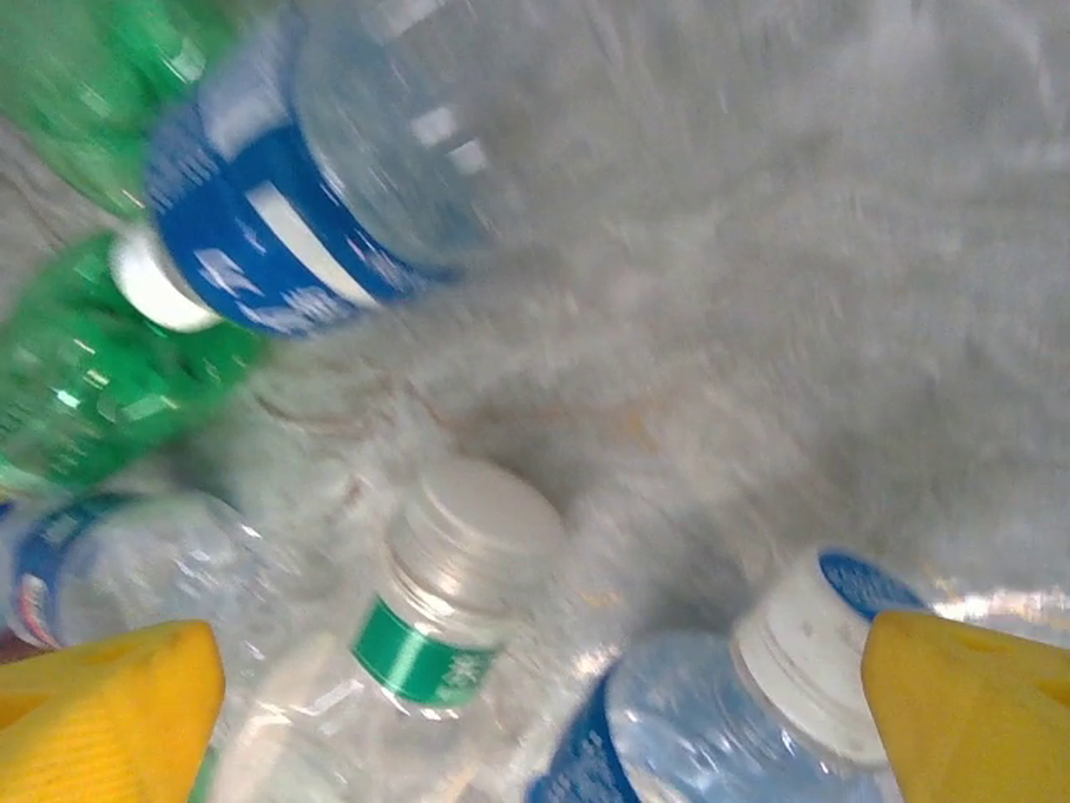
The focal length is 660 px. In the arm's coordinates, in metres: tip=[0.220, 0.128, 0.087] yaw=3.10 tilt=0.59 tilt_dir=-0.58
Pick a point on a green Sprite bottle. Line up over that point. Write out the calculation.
Green Sprite bottle: at (102, 385)
Spot straight below the gripper: (695, 508)
Offset right in the picture: about -0.151 m
Offset up in the picture: about 0.029 m
Picture right, in the arm's axes = (cos(yaw), sin(yaw)) = (cos(3.10), sin(3.10)) = (-0.999, 0.042)
Picture up, in the arm's axes = (-sin(yaw), cos(yaw)) = (-0.042, -0.999)
Move = offset right * picture right + offset up * picture up = -0.151 * (-0.999, 0.042) + 0.029 * (-0.042, -0.999) = (0.150, -0.035) m
New position = tip + move = (0.220, 0.128) + (0.150, -0.035) = (0.370, 0.093) m
Distance to move = sqrt(0.150^2 + (-0.035)^2) = 0.154 m
Lined up before moving (within 0.02 m)? 0.154 >= 0.02, so no
